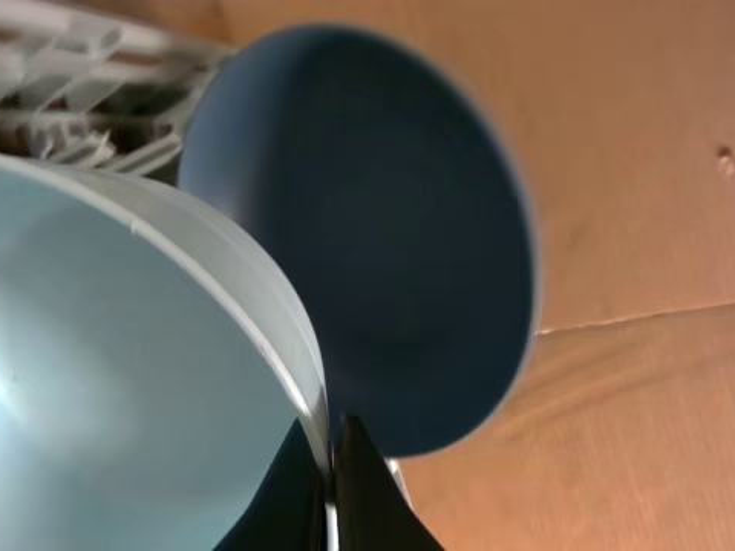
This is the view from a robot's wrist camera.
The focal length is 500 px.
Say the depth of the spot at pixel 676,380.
0.44 m
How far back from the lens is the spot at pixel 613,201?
0.42 m
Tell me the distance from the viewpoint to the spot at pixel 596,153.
0.41 m
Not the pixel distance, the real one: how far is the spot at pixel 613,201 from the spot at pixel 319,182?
0.27 m
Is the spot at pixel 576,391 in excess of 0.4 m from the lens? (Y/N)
Y
